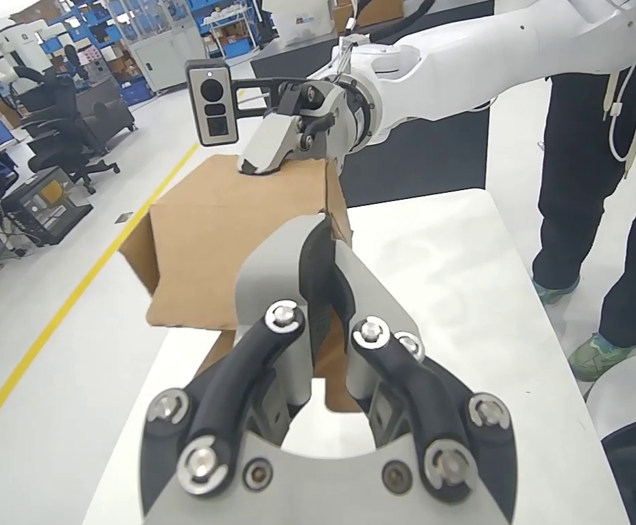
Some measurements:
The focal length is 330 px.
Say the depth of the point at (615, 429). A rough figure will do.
59 centimetres

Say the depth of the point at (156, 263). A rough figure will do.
15 centimetres

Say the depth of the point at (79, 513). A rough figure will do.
107 centimetres

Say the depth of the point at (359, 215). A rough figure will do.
66 centimetres

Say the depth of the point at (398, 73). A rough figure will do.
32 centimetres

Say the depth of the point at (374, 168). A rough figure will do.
120 centimetres

